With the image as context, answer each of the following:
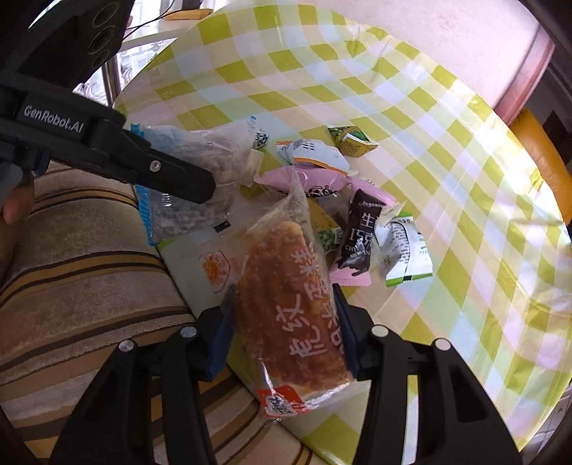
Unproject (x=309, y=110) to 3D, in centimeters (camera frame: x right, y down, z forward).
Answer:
(3.5, -18.3, 28.6)

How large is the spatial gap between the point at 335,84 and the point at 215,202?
1.270ft

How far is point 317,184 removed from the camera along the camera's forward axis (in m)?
0.175

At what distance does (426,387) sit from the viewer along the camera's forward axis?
48mm

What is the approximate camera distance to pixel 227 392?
10.5 centimetres

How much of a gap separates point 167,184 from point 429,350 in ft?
0.426

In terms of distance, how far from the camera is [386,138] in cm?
30.1

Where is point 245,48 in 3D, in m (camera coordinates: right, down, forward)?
(-0.073, -0.349, 0.295)

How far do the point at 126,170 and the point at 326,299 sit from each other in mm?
100

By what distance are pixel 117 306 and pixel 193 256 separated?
0.224 feet

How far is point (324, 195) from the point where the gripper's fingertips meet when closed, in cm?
9.2

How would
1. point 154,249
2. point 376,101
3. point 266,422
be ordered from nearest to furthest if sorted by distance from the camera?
point 266,422 → point 154,249 → point 376,101

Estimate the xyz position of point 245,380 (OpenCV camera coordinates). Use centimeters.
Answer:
(-2.5, 9.4, 11.9)

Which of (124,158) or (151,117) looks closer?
(124,158)

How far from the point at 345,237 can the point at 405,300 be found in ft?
0.279

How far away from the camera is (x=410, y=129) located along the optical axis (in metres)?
0.332

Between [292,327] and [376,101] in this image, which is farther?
[376,101]

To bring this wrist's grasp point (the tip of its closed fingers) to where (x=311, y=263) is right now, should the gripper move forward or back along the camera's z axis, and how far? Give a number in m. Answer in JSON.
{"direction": "back", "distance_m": 0.040}

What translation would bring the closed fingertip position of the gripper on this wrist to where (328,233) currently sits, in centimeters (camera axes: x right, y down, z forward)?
(3.0, -3.8, 2.8)

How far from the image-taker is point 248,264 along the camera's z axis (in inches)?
3.74

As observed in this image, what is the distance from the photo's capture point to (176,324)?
0.116 metres

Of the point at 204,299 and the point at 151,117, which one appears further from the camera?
the point at 151,117

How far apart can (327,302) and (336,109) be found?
33.0 centimetres

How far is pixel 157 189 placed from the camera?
9.0cm

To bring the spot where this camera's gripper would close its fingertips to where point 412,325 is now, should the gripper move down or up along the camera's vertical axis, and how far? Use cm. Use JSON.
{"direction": "down", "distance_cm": 4.2}

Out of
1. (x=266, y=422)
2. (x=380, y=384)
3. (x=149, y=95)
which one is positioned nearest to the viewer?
(x=380, y=384)

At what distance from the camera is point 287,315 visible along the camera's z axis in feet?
0.271
